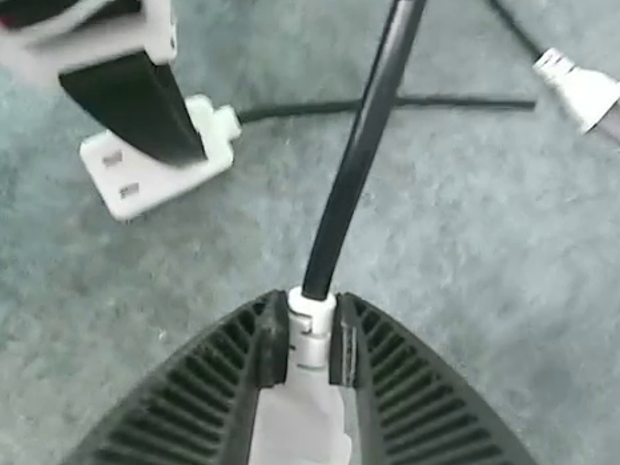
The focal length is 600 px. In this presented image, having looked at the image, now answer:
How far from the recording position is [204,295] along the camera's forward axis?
24.2 centimetres

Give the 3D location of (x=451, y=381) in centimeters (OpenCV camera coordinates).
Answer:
(2.4, 2.5, 10.2)

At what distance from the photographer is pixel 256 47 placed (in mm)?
260

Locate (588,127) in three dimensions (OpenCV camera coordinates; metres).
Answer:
(0.127, -0.048, 0.270)

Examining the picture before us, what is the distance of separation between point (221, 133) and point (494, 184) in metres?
0.121

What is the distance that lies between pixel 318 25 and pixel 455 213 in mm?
103

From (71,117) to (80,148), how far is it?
15 millimetres

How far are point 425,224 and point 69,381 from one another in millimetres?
153

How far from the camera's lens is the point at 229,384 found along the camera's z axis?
0.105 meters

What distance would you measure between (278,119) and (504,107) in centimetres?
10.4

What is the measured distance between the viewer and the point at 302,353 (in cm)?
13.4

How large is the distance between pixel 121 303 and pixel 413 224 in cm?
12.2

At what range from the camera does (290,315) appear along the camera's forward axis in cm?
13.4

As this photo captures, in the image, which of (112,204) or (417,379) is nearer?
(417,379)

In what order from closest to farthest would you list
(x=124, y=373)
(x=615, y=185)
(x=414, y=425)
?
(x=414, y=425)
(x=124, y=373)
(x=615, y=185)

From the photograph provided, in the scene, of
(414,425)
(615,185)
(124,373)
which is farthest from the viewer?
(615,185)

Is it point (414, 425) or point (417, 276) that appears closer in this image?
point (414, 425)

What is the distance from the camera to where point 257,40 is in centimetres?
26.1

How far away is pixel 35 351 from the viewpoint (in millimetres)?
231

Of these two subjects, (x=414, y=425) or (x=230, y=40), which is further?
(x=230, y=40)

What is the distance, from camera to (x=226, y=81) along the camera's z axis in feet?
0.842

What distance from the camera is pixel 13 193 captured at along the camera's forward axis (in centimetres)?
23.6

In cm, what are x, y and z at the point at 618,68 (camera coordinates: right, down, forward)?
(14.7, -7.8, 28.1)
